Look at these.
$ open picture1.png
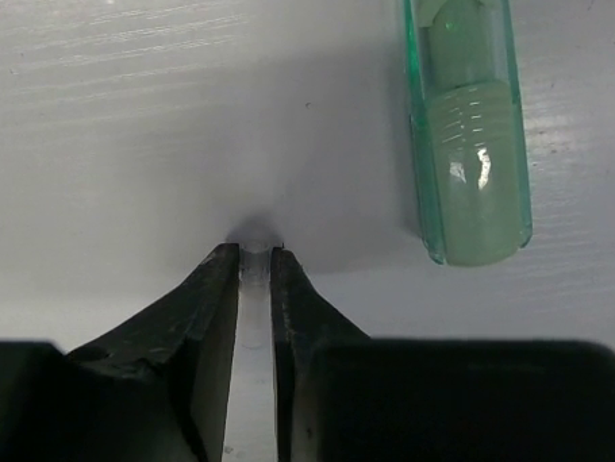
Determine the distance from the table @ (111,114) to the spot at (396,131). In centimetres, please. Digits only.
7.1
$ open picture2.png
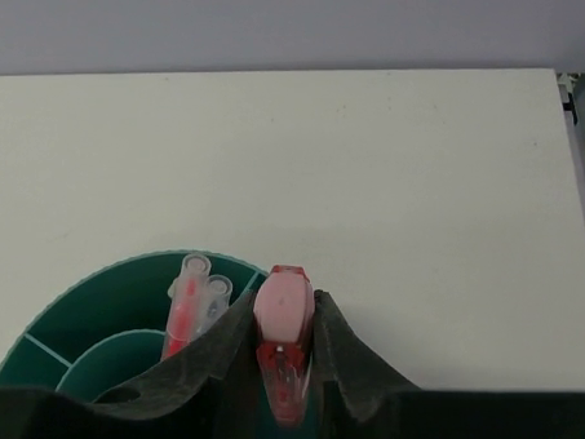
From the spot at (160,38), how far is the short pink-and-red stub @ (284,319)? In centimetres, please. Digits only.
32.4
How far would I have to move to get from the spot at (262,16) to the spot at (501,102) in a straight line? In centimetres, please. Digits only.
18.1
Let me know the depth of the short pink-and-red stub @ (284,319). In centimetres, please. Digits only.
12.0
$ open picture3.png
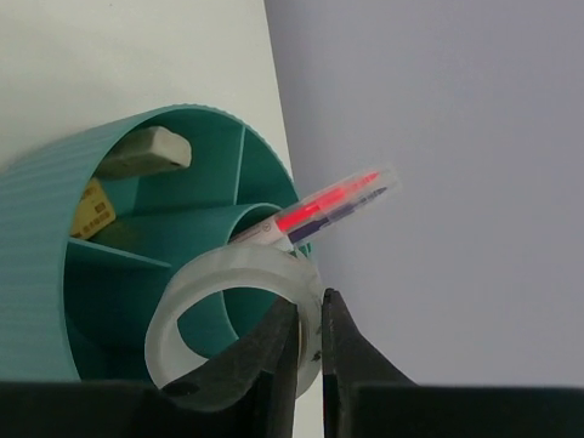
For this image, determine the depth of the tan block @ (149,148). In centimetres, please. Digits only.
20.2
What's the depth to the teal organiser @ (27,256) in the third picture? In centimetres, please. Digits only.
15.8
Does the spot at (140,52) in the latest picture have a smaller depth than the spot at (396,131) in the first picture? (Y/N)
N
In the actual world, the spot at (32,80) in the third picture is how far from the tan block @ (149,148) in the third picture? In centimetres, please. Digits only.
8.9
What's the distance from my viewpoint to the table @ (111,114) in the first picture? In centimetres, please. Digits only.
12.7
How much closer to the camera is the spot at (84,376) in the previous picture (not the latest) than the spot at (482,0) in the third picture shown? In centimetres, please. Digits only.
17.6
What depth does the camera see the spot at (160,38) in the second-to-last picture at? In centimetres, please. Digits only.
38.6
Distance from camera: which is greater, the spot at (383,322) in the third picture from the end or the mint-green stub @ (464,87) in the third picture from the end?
spot at (383,322) in the third picture from the end
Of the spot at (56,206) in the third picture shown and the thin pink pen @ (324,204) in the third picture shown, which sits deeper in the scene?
thin pink pen @ (324,204) in the third picture shown
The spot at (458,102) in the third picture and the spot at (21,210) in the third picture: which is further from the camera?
spot at (458,102) in the third picture
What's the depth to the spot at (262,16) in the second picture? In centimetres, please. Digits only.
36.0
